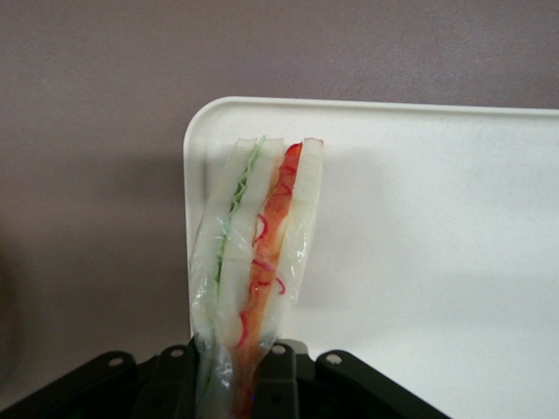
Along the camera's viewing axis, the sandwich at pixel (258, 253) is 6in out.
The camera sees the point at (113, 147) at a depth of 9in.
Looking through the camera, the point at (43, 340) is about 12in away.
